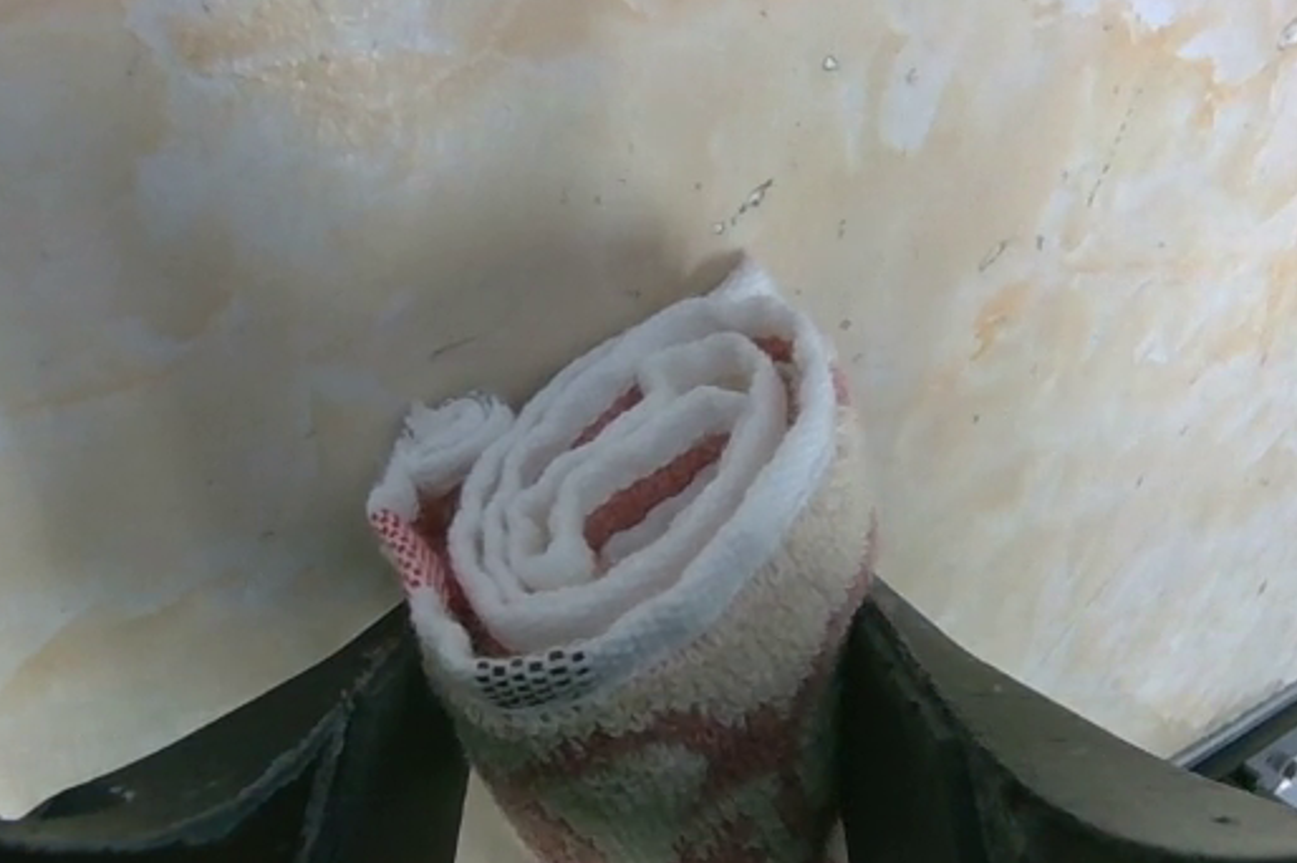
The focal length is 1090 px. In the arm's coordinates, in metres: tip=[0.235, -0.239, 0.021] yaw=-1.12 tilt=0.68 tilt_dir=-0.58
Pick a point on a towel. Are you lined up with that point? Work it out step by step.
Towel: pixel (629, 528)
Where the gripper would land, going straight down: (644, 592)
Error right in the image ≈ -0.011 m
Error up in the image ≈ 0.023 m
Image right, in the arm's axes = (cos(yaw), sin(yaw)) = (cos(-1.12), sin(-1.12)) = (0.436, -0.900)
Image up, in the arm's axes = (-sin(yaw), cos(yaw)) = (0.900, 0.436)
Move = error right * image right + error up * image up = -0.011 * (0.436, -0.900) + 0.023 * (0.900, 0.436) = (0.016, 0.020) m
Target = tip + move = (0.235, -0.239) + (0.016, 0.020) = (0.251, -0.219) m
Distance to move = sqrt(0.016^2 + 0.020^2) = 0.026 m
Lined up (within 0.02 m)? 0.026 >= 0.02, so no
